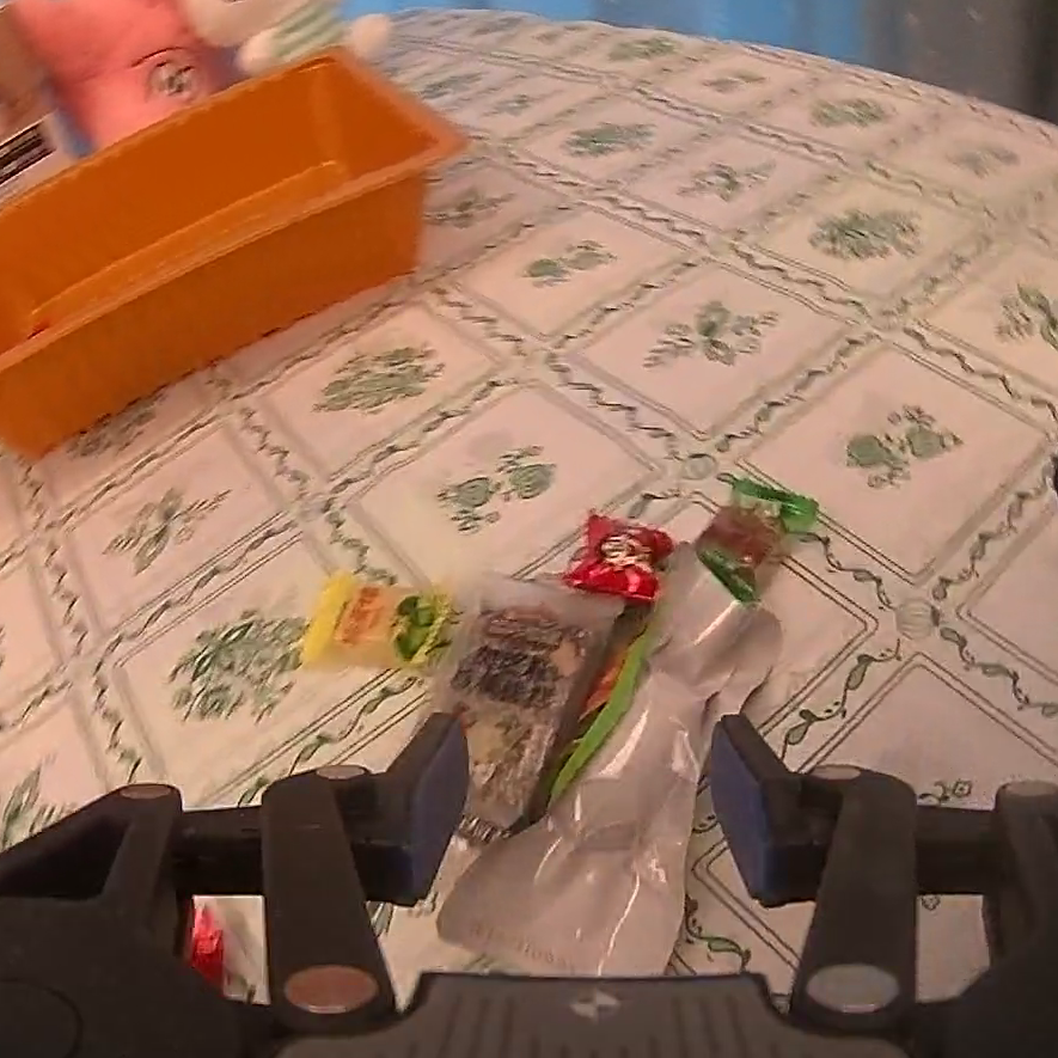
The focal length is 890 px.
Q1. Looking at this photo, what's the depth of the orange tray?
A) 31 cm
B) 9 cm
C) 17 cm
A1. A

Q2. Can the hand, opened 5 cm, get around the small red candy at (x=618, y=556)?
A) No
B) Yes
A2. B

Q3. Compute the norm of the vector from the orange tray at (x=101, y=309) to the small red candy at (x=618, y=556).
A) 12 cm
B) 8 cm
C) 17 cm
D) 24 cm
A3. D

